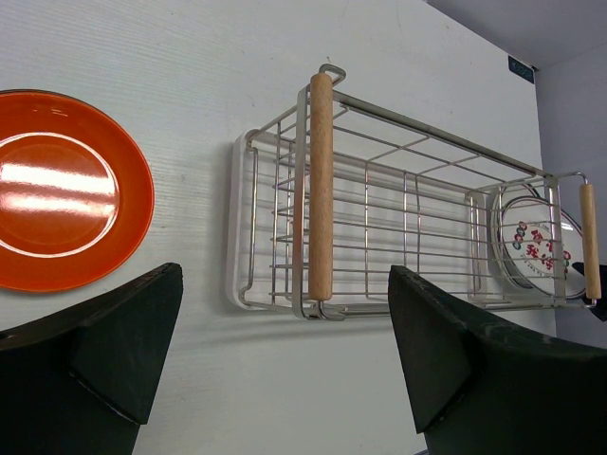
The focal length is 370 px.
Operator: sideways move needed to align with the white drip tray @ [235, 238]?
A: 2.2 inches right
B: 2.2 inches left
Robot: B: 2.2 inches left
Operator: Report the depth value at the white drip tray @ [235, 238].
A: 14.4 inches
B: 6.6 inches
C: 31.3 inches
D: 68.1 inches
Robot: A: 14.4 inches
